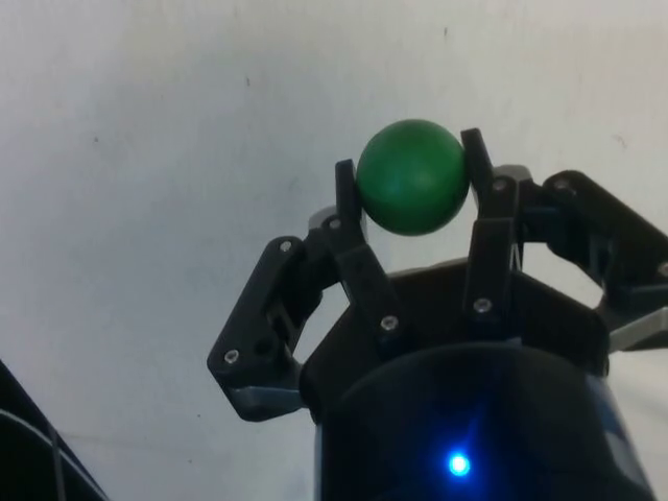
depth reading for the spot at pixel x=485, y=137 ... 43.4cm
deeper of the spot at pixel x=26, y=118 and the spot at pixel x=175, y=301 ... the spot at pixel x=175, y=301
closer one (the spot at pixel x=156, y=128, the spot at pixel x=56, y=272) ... the spot at pixel x=156, y=128
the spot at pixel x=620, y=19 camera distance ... 38.0cm
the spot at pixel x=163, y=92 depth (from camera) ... 41.2cm
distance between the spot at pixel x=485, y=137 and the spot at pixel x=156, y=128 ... 22.3cm
